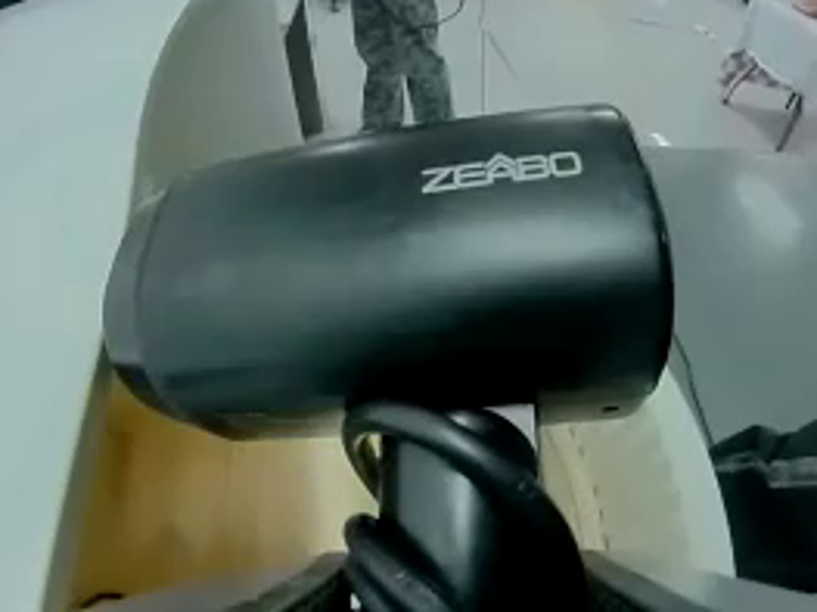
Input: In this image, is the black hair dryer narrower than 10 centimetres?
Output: Yes.
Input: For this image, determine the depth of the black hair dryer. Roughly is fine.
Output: 10 centimetres.
